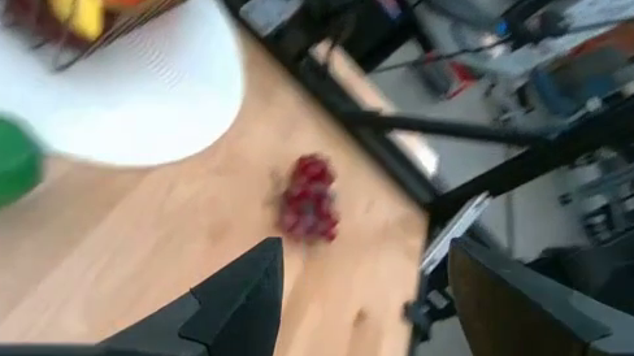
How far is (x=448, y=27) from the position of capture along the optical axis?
1087mm

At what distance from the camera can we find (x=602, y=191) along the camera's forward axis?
14.632 ft

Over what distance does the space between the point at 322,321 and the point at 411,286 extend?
18.6 cm

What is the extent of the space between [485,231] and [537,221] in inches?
132.45

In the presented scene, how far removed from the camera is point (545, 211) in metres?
3.99

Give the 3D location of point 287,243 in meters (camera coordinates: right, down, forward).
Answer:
(-0.033, 0.074, 0.477)

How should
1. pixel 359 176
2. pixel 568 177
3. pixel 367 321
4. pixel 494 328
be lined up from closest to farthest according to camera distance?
pixel 494 328
pixel 367 321
pixel 359 176
pixel 568 177

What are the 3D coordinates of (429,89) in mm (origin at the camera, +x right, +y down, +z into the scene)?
(910, -720, 3394)

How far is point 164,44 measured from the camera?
48.2cm

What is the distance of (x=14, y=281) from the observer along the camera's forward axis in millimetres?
292

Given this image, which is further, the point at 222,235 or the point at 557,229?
the point at 557,229

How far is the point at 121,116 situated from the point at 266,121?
18.9 centimetres

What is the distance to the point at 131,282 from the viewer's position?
1.128 feet

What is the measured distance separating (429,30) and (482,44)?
0.32 m

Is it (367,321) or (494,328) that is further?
(367,321)

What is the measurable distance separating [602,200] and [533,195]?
3.793 feet

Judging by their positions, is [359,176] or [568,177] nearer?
[359,176]

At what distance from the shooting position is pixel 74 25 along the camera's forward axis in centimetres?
33.1

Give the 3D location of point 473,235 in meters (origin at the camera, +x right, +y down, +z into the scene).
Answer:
(0.288, 0.106, 0.765)

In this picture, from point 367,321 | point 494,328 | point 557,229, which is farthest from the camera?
point 557,229

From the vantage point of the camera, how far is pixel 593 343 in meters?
0.06

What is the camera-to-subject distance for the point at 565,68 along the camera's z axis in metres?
4.11

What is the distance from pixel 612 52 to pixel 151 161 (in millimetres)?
4873
